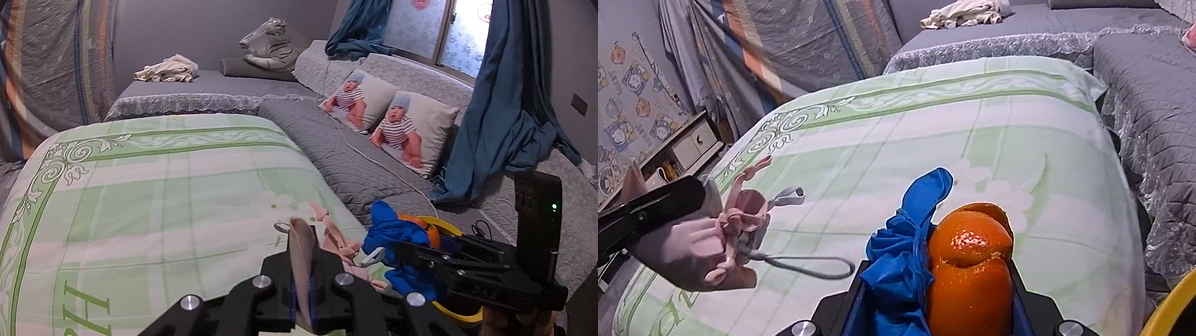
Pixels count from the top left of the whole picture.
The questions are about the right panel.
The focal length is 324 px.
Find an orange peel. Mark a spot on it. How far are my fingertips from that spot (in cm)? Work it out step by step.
Where the fingertips would meet: pixel (941, 273), depth ≈ 12.9 cm
Orange peel: pixel (970, 301), depth ≈ 9.3 cm
Ahead = object depth - fingertip depth = 9.3 - 12.9 = -3.6 cm
Right of the fingertips ≈ 0.9 cm
Down from the fingertips ≈ -0.1 cm
Distance = sqrt(ahead^2 + right^2 + down^2) = sqrt((-3.6)^2 + 0.9^2 + (-0.1)^2) = 3.7 cm
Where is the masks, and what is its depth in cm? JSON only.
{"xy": [697, 259], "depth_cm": 11.7}
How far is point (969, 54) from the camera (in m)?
1.34
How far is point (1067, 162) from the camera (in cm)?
32.5
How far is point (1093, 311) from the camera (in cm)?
19.6
